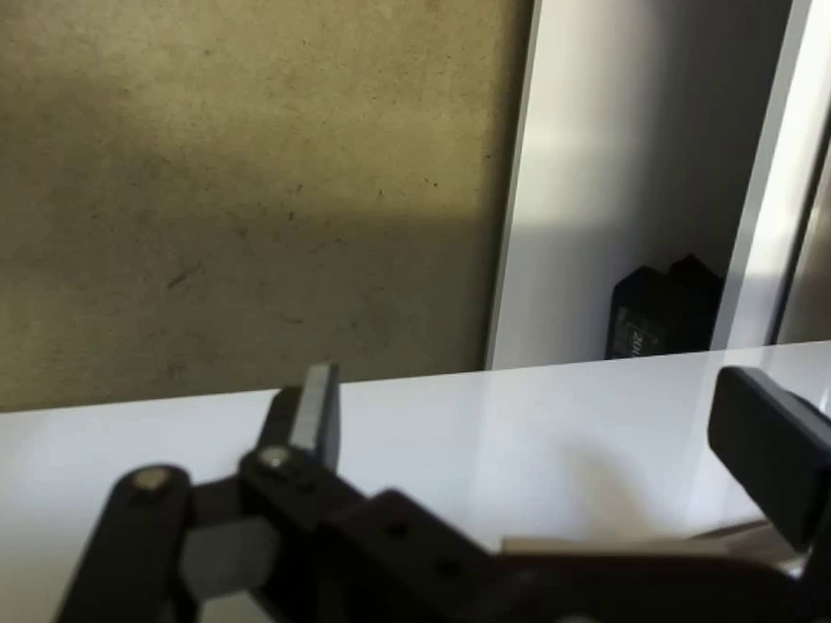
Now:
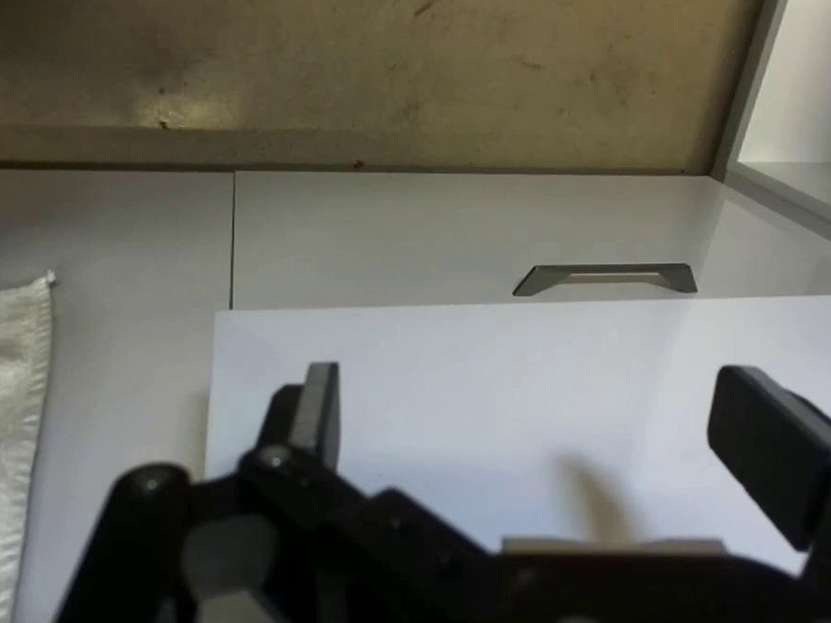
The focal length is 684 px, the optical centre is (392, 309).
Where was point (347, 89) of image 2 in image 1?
[103, 357]
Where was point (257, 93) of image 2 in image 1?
[3, 371]
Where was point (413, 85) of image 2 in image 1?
[175, 347]
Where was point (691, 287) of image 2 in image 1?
hidden
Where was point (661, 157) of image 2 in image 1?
hidden
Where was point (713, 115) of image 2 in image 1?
[472, 346]
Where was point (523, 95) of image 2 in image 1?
[289, 346]
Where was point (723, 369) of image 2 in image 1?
on the gripper
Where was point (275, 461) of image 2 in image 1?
on the gripper
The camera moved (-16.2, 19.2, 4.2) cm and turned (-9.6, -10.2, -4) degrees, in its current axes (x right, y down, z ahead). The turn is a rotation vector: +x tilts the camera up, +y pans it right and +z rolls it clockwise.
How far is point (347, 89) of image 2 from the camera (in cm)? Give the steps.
Match in image 1: (103, 357)
Lens distortion: small
With the camera's turn undone = (103, 357) rotated by (9.6, 10.2, 4) degrees = (238, 227)
Disparity in y = 227 − 89 = 138 px
Pixels from centre = 227 − 309 = -82 px
Depth = (focal length × move down − pixels from centre × move ahead) ÷ disparity = (684 × 19.2 − (-82) × 4.2) ÷ 138 = (13132.8 − (-344.4)) ÷ 138 = 13477.2 ÷ 138 = 97.7 cm
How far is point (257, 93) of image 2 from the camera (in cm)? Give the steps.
Match in image 1: (3, 371)
Lens distortion: small
With the camera's turn undone = (3, 371) rotated by (9.6, 10.2, 4) degrees = (151, 234)
Disparity in y = 234 − 93 = 141 px
Pixels from centre = 234 − 309 = -75 px
Depth = (focal length × move down − pixels from centre × move ahead) ÷ disparity = (684 × 19.2 − (-75) × 4.2) ÷ 141 = (13132.8 − (-315)) ÷ 141 = 13447.8 ÷ 141 = 95.4 cm
